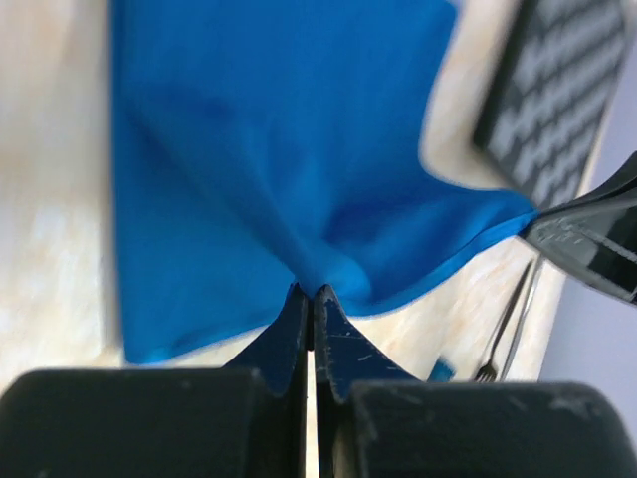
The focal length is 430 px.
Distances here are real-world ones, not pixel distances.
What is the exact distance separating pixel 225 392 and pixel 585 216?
0.292 meters

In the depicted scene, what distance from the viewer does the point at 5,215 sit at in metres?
0.167

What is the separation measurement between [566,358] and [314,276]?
85.2cm

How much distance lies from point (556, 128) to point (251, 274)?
0.428 metres

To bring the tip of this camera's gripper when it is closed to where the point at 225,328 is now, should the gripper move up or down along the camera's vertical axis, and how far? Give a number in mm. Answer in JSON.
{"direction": "down", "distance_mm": 32}

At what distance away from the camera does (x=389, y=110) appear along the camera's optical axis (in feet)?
1.006

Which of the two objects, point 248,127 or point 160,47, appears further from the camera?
point 248,127

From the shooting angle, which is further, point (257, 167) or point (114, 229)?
point (257, 167)

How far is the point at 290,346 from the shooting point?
0.091 m

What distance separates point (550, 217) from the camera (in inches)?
10.45

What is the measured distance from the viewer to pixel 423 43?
316 millimetres

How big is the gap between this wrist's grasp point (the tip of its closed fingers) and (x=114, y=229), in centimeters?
10.7

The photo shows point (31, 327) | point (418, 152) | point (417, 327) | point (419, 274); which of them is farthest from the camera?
point (417, 327)

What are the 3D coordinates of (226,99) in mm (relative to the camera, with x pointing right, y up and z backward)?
(-47, 71, -218)

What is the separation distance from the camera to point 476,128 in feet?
1.327

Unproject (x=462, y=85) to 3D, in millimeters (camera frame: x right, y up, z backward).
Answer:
(125, 134, -375)

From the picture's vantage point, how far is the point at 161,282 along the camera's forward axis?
217 mm

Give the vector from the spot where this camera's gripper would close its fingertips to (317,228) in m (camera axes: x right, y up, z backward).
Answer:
(0.001, 0.026, -0.110)

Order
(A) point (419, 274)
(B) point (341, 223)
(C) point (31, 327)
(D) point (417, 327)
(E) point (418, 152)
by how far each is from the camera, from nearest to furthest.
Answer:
(C) point (31, 327), (A) point (419, 274), (B) point (341, 223), (E) point (418, 152), (D) point (417, 327)

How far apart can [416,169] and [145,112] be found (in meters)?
0.205

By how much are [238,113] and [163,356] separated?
133 millimetres

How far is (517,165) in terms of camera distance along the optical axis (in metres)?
0.448

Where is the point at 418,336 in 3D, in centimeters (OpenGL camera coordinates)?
(10.0, -9.7, -43.0)

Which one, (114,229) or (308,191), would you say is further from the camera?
(308,191)

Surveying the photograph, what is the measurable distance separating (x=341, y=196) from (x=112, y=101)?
0.472 ft

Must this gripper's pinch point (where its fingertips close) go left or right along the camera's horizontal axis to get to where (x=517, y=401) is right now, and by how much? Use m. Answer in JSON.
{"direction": "right", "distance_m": 0.017}

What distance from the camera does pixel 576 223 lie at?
267 mm
